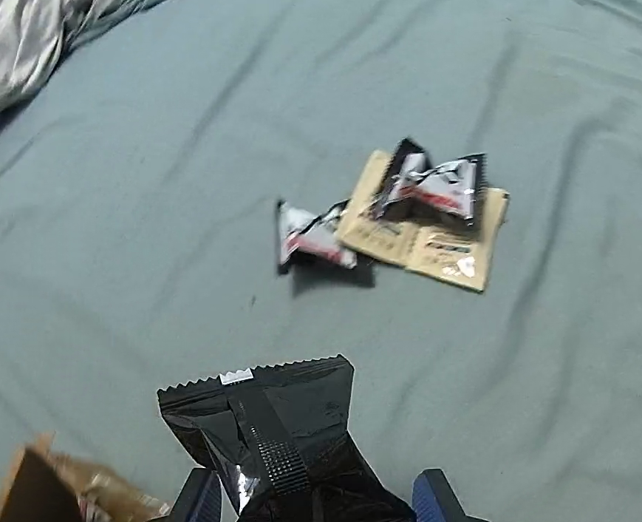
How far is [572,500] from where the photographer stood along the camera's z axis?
180 mm

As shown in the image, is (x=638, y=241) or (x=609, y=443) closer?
(x=609, y=443)

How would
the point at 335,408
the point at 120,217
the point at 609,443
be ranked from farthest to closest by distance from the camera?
the point at 120,217 > the point at 609,443 > the point at 335,408

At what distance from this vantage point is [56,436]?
0.900ft

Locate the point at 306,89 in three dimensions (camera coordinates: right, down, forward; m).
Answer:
(-0.013, -0.167, 0.424)

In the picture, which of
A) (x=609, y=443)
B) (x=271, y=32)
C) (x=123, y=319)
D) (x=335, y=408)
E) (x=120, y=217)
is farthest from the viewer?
(x=271, y=32)

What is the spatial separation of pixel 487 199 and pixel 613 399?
14.8cm

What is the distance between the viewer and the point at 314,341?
0.267 meters

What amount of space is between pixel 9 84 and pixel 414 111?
0.522m

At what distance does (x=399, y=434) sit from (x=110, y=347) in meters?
0.212

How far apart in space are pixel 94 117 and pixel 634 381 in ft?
1.773

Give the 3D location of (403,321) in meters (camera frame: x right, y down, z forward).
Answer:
(0.047, 0.034, 0.260)

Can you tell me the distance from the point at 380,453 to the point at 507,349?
0.090 m

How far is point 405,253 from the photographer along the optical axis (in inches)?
10.74

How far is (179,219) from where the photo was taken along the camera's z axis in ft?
1.184

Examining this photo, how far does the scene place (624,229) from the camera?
261 mm

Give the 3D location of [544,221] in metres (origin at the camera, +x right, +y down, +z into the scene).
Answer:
(0.144, -0.031, 0.278)

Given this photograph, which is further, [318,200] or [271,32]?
[271,32]

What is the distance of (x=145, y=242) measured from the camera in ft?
1.171

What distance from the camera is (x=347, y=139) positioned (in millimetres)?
365

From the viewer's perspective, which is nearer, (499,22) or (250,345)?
(250,345)

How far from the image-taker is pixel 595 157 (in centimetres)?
30.0

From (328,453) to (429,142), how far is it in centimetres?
28.9
